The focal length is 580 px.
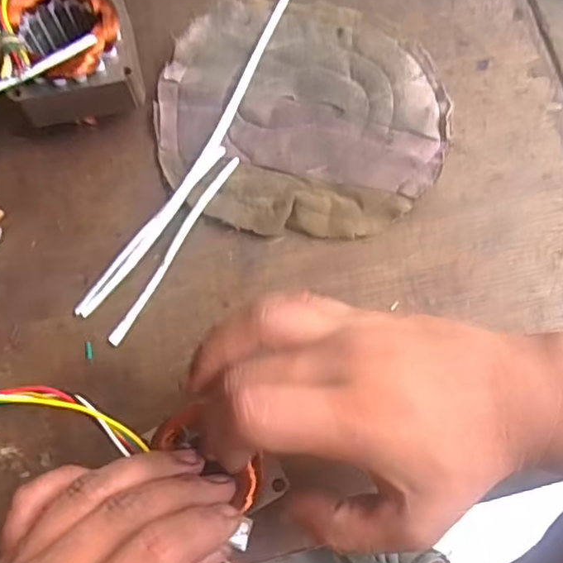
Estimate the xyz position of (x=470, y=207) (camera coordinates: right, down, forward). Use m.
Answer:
(0.119, -0.047, 0.364)

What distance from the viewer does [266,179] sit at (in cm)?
36.5

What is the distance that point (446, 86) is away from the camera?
397 mm

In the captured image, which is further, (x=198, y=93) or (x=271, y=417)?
(x=198, y=93)

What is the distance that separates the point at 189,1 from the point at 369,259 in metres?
0.229

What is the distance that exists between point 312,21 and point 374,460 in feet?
1.044

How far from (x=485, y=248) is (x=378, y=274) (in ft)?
0.230

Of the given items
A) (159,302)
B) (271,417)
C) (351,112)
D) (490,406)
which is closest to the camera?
(271,417)

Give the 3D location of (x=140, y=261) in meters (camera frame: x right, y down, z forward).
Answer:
(-0.082, -0.011, 0.349)

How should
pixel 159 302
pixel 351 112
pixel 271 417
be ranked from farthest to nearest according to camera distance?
1. pixel 351 112
2. pixel 159 302
3. pixel 271 417

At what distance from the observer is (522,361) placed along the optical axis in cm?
23.5

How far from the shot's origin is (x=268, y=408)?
0.199 meters

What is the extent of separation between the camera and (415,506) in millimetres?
219

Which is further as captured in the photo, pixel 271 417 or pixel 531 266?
pixel 531 266

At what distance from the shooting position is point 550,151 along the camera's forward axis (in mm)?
377

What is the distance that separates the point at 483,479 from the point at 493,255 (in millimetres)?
168

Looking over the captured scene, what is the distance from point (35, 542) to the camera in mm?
222

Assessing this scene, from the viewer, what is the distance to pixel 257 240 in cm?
35.6

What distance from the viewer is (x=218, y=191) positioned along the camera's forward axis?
36.2 centimetres

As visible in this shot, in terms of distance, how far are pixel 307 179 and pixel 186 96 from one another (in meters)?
0.097

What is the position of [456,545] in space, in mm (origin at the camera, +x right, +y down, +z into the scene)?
(275, 415, 872)

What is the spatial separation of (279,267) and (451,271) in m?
0.105

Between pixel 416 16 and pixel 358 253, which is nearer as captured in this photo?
pixel 358 253
